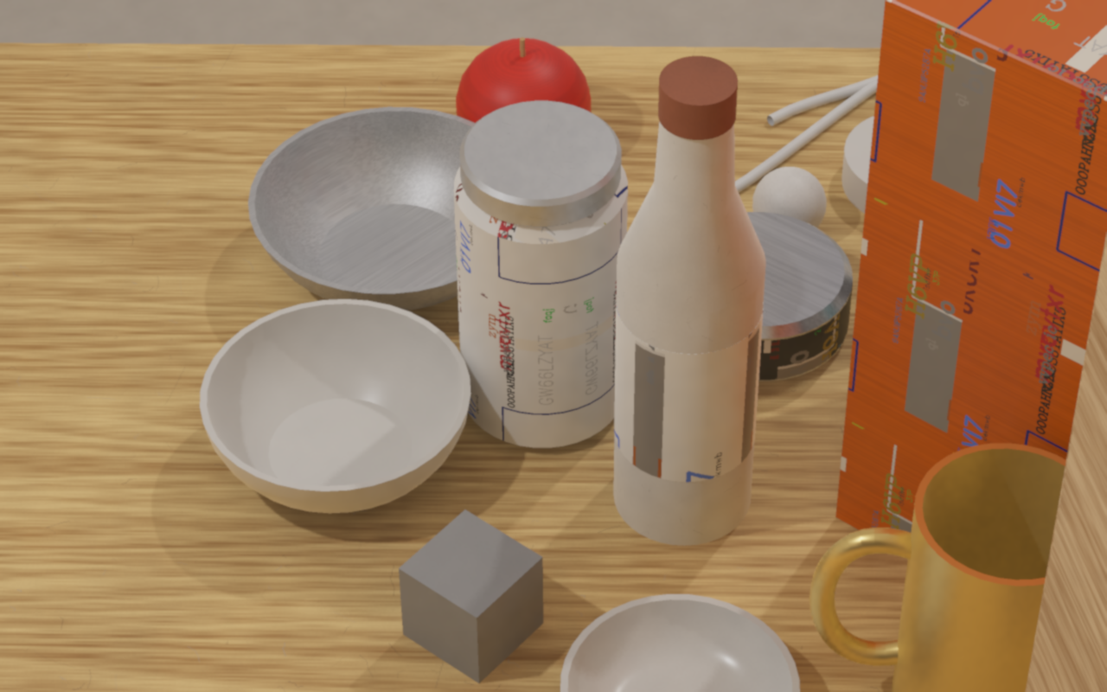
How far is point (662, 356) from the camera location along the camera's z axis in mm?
1129

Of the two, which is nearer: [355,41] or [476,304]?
[476,304]

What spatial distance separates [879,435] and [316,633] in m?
0.249

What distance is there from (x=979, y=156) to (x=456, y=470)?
1.019 feet

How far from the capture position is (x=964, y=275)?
3.530ft

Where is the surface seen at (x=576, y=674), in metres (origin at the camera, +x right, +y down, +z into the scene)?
(0.009, 0.132, 1.133)

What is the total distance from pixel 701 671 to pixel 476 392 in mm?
170

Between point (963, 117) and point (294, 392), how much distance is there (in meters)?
0.368

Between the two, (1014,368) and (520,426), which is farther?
(520,426)

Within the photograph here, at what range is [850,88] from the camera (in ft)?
4.653

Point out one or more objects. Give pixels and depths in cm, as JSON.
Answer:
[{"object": "bowl", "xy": [335, 404], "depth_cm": 126.1}]

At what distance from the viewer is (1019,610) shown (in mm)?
1048

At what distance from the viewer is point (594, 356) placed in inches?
47.66

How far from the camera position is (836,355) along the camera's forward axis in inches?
50.72

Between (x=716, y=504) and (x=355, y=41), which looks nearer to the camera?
(x=716, y=504)

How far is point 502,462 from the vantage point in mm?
1241

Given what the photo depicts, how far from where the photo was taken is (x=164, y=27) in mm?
2794

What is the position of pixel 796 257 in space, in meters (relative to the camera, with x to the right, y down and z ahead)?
(0.111, -0.041, 1.284)
